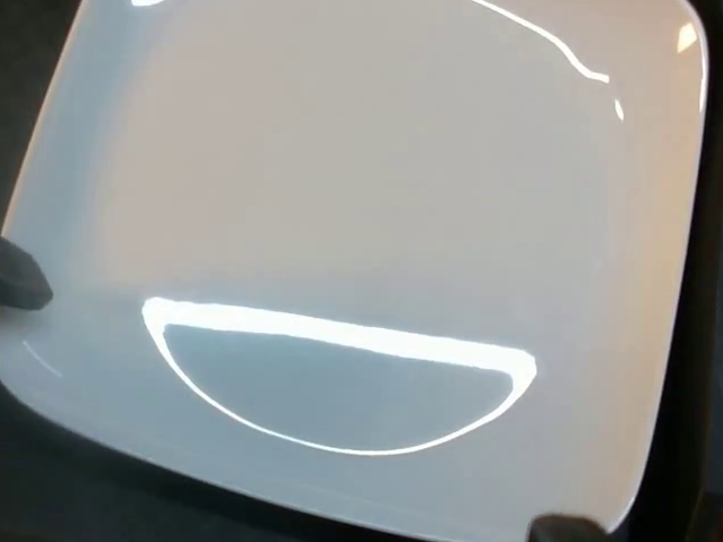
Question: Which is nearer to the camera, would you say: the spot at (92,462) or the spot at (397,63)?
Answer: spot at (92,462)

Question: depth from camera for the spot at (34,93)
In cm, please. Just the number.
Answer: 39.8

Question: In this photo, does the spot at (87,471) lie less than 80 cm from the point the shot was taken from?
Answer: Yes

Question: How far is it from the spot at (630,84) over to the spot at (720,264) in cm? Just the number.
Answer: 8.1

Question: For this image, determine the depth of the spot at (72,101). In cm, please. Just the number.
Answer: 38.0

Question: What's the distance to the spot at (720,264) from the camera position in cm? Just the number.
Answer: 38.6

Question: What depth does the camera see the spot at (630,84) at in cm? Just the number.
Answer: 41.7

